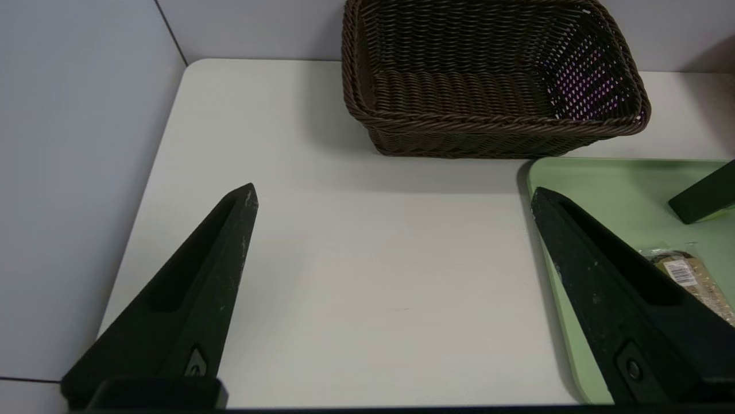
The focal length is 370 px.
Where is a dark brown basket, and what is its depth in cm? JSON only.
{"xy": [483, 78], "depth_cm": 49.3}
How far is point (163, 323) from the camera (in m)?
0.07
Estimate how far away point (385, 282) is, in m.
0.36
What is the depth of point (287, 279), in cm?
36.3
